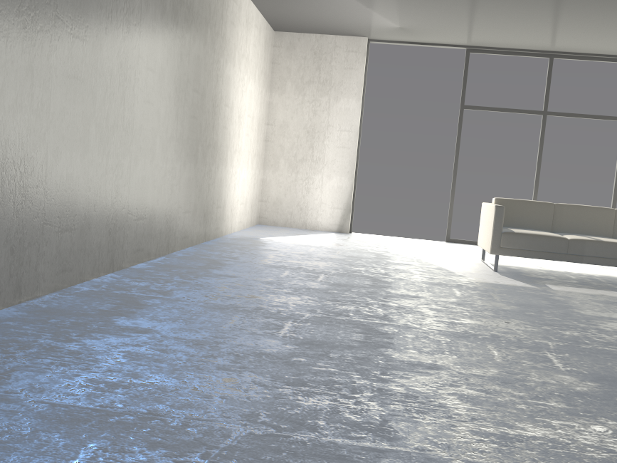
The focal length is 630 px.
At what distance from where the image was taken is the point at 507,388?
2323mm

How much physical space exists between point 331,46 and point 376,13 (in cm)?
132

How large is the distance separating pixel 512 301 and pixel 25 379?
3.14m

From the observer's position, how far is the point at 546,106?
7.89 metres

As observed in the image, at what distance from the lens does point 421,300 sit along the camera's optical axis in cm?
391

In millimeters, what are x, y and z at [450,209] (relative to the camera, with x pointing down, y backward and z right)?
(-290, -8144, 1829)

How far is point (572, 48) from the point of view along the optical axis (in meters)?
7.53

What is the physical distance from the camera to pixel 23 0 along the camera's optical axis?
2.71m

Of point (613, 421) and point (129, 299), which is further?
point (129, 299)

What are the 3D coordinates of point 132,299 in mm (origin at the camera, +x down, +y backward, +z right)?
(347, -3229, -897)

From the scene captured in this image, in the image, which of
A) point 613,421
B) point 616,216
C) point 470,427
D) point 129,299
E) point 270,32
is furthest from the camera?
point 270,32

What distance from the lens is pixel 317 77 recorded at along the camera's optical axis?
26.4ft

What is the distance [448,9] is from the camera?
637 centimetres

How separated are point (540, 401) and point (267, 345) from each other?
3.48 ft

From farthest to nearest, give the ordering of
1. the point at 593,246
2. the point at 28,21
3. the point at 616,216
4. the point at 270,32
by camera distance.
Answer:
the point at 270,32, the point at 616,216, the point at 593,246, the point at 28,21

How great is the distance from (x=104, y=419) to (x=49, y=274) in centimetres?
164

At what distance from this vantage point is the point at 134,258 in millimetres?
4245

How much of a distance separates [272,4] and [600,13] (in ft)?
10.8

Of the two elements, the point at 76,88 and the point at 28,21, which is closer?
the point at 28,21

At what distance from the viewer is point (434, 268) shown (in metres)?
5.52

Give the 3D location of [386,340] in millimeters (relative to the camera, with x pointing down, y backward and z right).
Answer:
(493, -2857, 350)

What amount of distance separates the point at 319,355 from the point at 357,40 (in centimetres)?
619

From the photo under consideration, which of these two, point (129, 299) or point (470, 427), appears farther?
point (129, 299)
